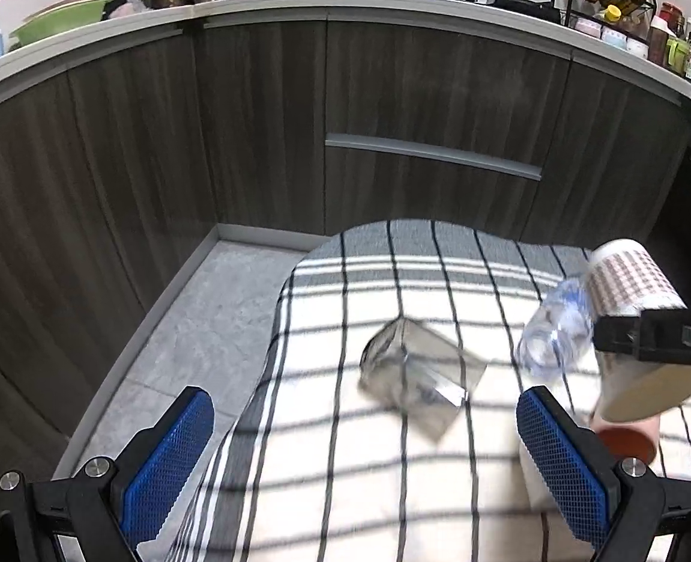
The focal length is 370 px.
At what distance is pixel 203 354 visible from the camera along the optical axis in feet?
3.098

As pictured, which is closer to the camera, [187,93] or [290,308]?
[290,308]

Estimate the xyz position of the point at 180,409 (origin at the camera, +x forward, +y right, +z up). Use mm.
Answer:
(93, -47, -36)

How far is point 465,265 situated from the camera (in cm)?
47.5

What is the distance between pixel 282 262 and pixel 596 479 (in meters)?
1.201

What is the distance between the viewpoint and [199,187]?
1066 millimetres

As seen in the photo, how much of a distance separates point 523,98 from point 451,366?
78.2 centimetres

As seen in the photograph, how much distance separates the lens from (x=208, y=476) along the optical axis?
26.1 cm

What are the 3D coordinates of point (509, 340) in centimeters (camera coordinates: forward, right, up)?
(37.9, 18.2, -6.6)

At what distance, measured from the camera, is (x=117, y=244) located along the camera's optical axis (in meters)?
0.753

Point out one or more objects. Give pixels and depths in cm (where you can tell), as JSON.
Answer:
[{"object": "shiny silver pouch", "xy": [418, 375], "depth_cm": 29.0}, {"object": "grey tiled floor", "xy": [188, 321], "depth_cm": 102.3}, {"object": "pink cup", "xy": [630, 432], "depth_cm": 22.7}, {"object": "white cloth", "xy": [344, 507], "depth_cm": 24.9}, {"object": "clear plastic bottle", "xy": [552, 333]}]

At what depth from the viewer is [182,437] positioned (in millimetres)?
88

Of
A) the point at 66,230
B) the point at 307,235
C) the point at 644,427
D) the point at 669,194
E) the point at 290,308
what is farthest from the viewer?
the point at 307,235

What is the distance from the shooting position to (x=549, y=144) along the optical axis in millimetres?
815

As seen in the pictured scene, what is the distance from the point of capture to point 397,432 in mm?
300

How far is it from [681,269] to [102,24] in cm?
146.1

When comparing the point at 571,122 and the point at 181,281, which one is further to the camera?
the point at 181,281

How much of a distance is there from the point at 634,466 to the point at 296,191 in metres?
1.103
